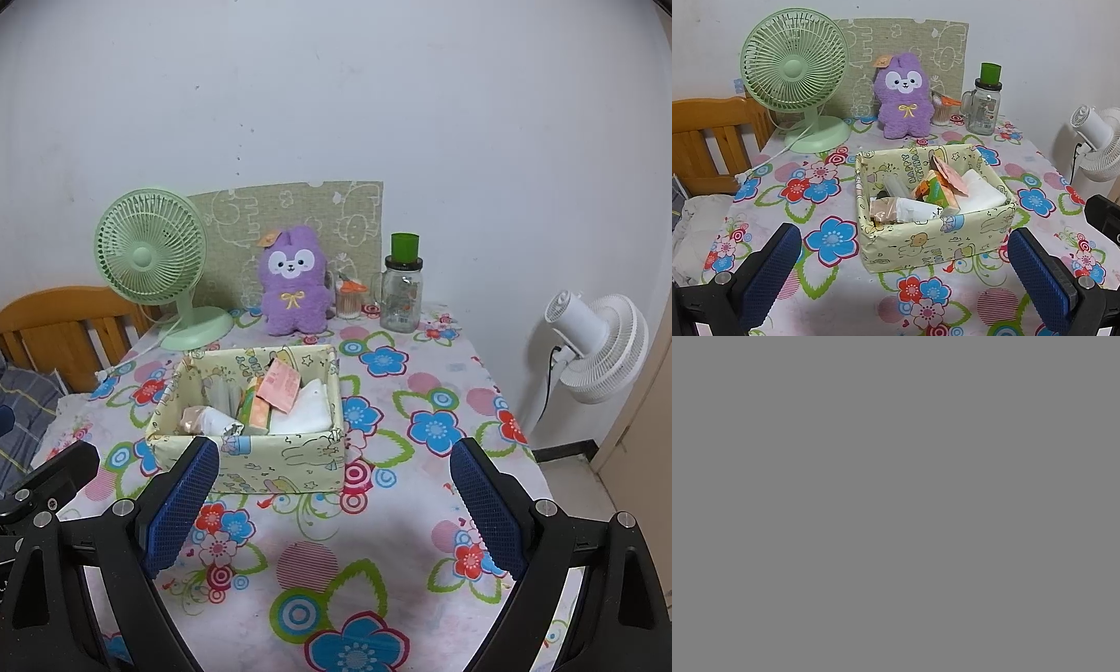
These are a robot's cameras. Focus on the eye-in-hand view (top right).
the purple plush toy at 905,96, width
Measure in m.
0.130m
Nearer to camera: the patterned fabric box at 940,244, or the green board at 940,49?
the patterned fabric box
